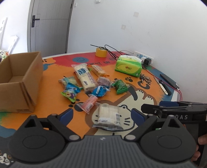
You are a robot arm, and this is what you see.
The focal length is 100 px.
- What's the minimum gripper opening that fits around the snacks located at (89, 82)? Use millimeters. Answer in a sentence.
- A gripper closing on the snacks located at (89, 82) needs an opening of about 44mm.
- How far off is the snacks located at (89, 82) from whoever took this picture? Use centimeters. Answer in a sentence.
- The snacks located at (89, 82) appears at a camera distance of 31.0cm.
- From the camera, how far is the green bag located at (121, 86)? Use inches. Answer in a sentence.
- The green bag located at (121, 86) has a depth from the camera of 13.0in.
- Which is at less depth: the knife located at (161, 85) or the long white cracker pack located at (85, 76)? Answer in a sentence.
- The knife located at (161, 85) and the long white cracker pack located at (85, 76) differ in depth, and the closer of them is the long white cracker pack.
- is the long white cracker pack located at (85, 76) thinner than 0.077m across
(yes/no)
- yes
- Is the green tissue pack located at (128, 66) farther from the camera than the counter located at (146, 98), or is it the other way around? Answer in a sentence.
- Out of the green tissue pack located at (128, 66) and the counter located at (146, 98), the one further from the camera is the green tissue pack.
